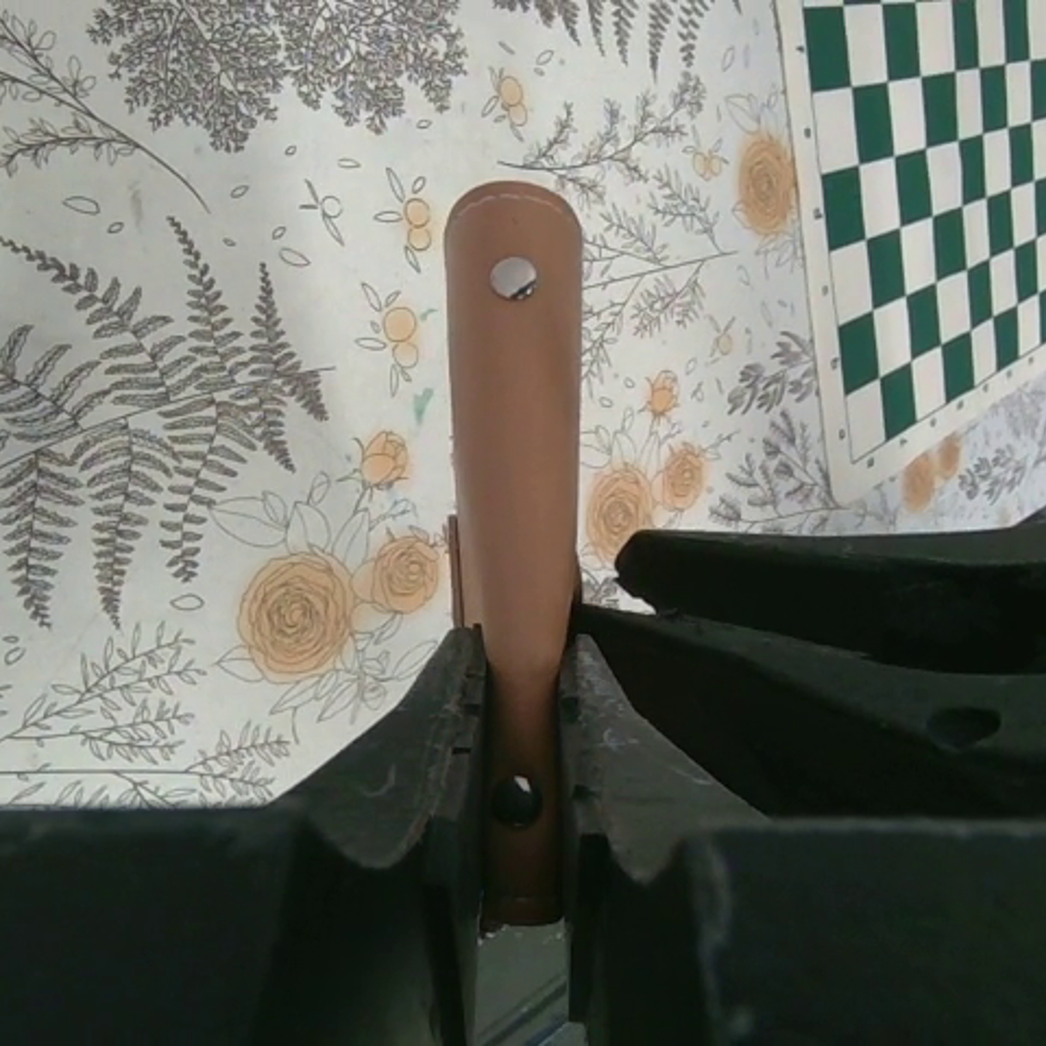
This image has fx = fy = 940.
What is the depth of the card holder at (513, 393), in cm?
13.1
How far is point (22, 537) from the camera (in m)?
0.236
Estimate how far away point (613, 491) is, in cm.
38.0
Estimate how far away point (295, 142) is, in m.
0.273
